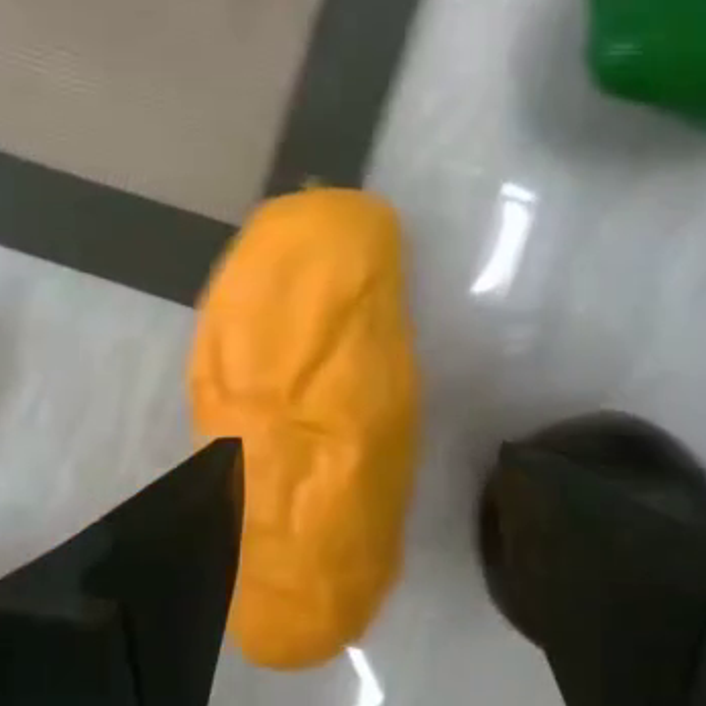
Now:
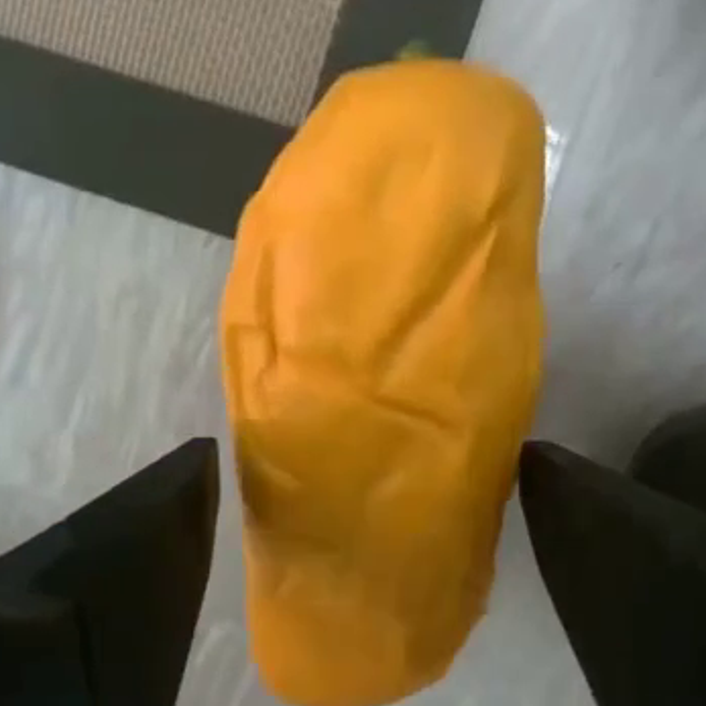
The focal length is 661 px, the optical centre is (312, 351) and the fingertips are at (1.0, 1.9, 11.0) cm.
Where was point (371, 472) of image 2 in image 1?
[295, 475]
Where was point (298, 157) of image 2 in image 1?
[237, 263]
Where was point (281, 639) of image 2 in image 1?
[247, 607]
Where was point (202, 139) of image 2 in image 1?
[171, 234]
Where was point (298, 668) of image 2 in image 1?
[259, 632]
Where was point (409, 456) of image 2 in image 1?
[321, 463]
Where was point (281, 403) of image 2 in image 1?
[230, 431]
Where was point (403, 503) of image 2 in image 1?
[318, 497]
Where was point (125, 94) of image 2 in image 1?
[113, 202]
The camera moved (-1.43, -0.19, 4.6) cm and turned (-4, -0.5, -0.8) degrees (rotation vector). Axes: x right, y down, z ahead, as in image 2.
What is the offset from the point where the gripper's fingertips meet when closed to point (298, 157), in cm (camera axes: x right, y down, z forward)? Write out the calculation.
In image 1: (237, 263)
Lens distortion: small
Without the rotation = (237, 263) rotated by (4, 0.5, 0.8) degrees = (244, 215)
Parallax in y = 215 - 157 = 58 px
Pixels from centre = 215 - 351 = -136 px
Depth = (focal length * move down - pixels from centre * move ahead) / parallax = (661 * (-0.19) - (-136) * 4.6) / 58 = (-125.59 - (-625.6)) / 58 = 500.01 / 58 = 8.6 cm
Right of the camera = (x - centre x) * depth / focal length = (298 - 312) * 8.6 / 661 = -0.2 cm
Down from the camera = (y - centre y) * depth / focal length = (157 - 351) * 8.6 / 661 = -2.5 cm
Offset = (right, down, depth) - fingertips = (-0.2, -2.5, 8.6) - (1.0, 1.9, 11.0) = (-1.2, -4.4, -2.4) cm
Between the fingers? no
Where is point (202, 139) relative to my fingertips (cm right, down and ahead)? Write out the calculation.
In image 1: (171, 234)
Lens distortion: small
Without the rotation = (171, 234) rotated by (4, 0.5, 0.8) degrees = (177, 184)
Parallax in y = 184 - 139 = 45 px
Pixels from centre = 184 - 351 = -167 px
Depth = (focal length * move down - pixels from centre * move ahead) / parallax = (661 * (-0.19) - (-167) * 4.6) / 45 = (-125.59 - (-768.2)) / 45 = 642.61 / 45 = 14.3 cm
Right of the camera = (x - centre x) * depth / focal length = (202 - 312) * 14.3 / 661 = -2.4 cm
Down from the camera = (y - centre y) * depth / focal length = (139 - 351) * 14.3 / 661 = -4.6 cm
Offset = (right, down, depth) - fingertips = (-2.4, -4.6, 14.3) - (1.0, 1.9, 11.0) = (-3.4, -6.5, 3.3) cm
Between the fingers? no
